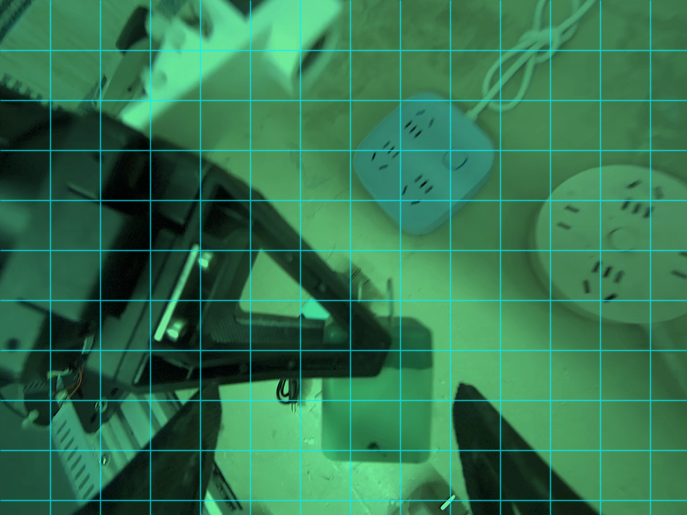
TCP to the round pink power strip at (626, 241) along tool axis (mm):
125
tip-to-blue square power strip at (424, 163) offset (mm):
right by 71 / up by 12 / forward by 201
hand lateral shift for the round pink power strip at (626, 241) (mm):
right by 190
